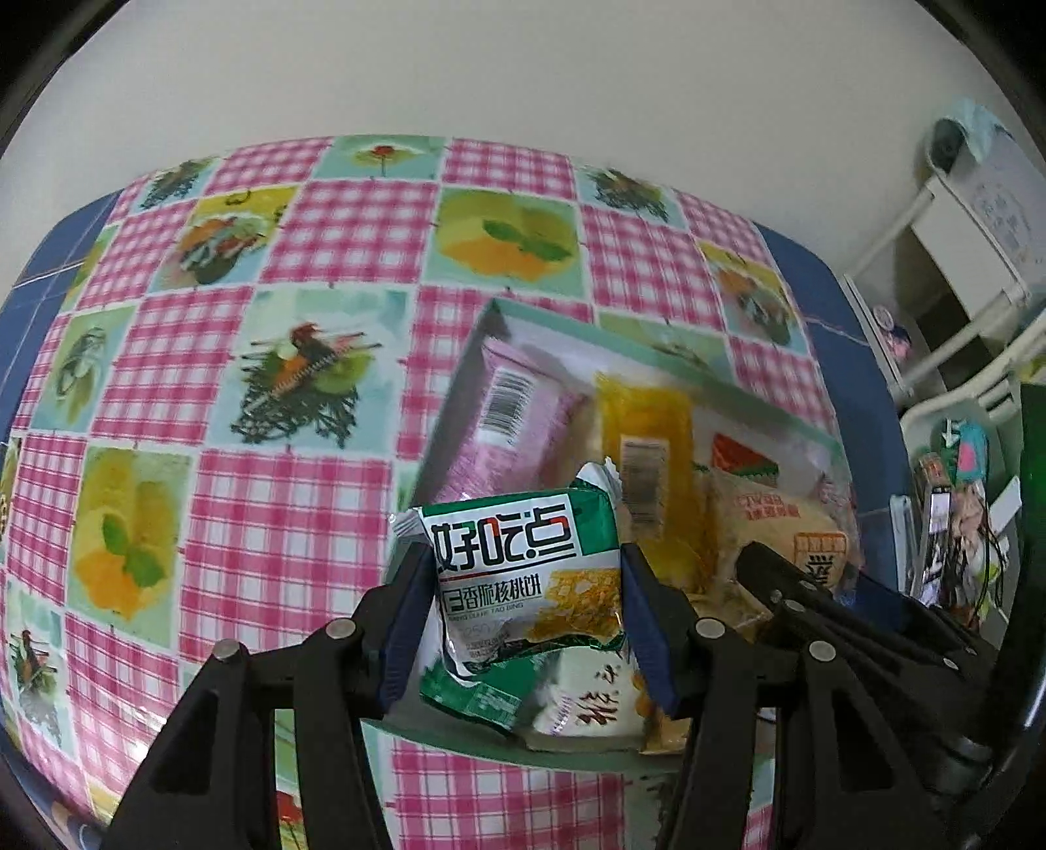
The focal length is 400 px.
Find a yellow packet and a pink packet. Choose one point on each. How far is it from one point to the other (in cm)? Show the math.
Yellow packet: pixel (648, 445), depth ~ 19.3 cm
Pink packet: pixel (517, 412), depth ~ 18.7 cm
Gap in the image plane ~ 6.6 cm
Depth gap = 19.3 - 18.7 = 0.6 cm
Distance = sqrt(gap in the image plane**2 + depth gap**2) = sqrt(6.6**2 + 0.6**2) = 6.6 cm
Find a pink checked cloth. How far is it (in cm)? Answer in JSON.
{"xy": [275, 367], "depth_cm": 21.2}
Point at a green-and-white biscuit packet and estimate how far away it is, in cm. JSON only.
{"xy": [523, 576], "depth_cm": 10.9}
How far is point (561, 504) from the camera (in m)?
0.115
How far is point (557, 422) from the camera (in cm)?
19.1
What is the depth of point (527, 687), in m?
0.153
